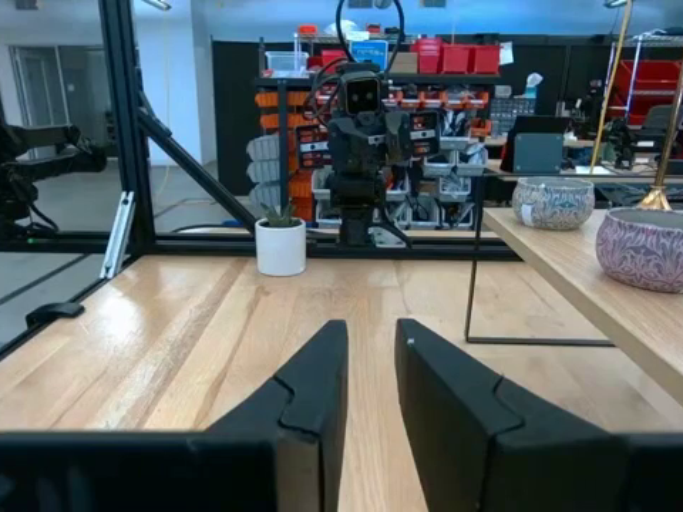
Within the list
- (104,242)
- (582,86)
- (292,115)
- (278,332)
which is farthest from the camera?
(582,86)

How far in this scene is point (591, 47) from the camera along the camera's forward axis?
13.074 ft

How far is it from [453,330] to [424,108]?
1869mm

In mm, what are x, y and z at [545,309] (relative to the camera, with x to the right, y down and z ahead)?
(254, 67, 582)

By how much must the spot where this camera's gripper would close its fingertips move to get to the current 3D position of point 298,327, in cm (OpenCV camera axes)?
(-5.6, 6.3, 41.5)

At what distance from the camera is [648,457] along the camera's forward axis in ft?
0.115

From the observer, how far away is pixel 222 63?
3.793 m

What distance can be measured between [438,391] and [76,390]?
42.3 centimetres

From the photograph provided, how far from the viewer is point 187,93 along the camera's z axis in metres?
4.371

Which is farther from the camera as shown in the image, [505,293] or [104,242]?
[104,242]

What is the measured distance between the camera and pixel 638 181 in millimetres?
2144

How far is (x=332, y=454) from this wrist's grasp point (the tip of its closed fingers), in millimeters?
43

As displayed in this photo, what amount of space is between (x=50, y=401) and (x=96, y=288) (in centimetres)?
26.9

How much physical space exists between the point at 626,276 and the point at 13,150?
829 millimetres

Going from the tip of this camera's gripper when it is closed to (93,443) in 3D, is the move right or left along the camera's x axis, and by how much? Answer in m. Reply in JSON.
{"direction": "left", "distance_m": 0.025}

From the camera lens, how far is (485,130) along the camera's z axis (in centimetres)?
224.3

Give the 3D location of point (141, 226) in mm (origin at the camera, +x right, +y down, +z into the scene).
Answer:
(-329, -48, 745)

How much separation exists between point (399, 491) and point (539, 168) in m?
2.145

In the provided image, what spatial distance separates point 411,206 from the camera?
234.7 centimetres

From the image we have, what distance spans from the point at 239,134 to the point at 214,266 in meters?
3.311

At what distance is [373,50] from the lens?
7.251 feet

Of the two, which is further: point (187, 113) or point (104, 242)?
point (187, 113)

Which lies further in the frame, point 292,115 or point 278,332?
point 292,115

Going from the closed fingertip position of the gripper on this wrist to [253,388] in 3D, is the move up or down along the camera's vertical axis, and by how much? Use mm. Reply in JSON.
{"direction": "down", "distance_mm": 100}

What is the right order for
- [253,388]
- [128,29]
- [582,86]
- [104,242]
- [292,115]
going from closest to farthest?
1. [253,388]
2. [128,29]
3. [104,242]
4. [292,115]
5. [582,86]

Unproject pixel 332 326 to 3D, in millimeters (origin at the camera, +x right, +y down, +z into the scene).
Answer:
(-2, 15, 100)

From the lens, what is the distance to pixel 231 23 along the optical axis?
4084 mm
